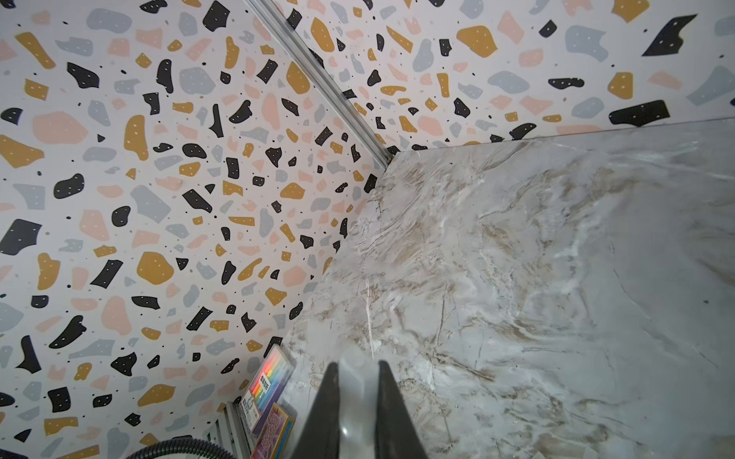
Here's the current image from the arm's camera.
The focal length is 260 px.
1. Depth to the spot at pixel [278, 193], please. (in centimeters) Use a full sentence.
The spot at pixel [278, 193] appears at a camera distance of 64.1 cm.
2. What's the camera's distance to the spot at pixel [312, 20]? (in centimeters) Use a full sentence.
Looking through the camera, the spot at pixel [312, 20] is about 53.3 cm away.
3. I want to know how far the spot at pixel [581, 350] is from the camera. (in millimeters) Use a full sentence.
The depth of the spot at pixel [581, 350] is 286 mm.
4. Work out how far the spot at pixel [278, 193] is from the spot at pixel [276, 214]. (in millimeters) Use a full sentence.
From the spot at pixel [278, 193] to the spot at pixel [276, 214] it is 49 mm.
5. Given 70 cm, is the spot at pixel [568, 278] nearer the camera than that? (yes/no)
Yes
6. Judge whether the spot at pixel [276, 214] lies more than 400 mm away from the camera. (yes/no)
Yes
